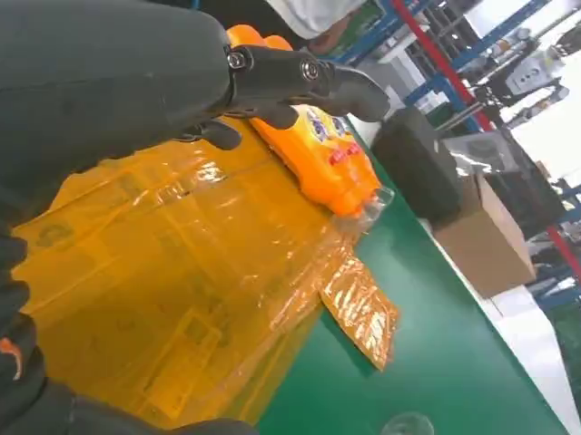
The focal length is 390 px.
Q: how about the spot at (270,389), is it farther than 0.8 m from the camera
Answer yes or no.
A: no
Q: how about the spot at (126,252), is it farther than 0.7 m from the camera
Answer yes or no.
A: no
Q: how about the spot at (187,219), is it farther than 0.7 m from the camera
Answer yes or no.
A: no
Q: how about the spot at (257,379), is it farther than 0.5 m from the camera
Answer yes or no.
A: no
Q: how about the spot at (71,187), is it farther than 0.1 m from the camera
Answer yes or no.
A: yes
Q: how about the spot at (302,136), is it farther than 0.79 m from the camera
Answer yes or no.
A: no
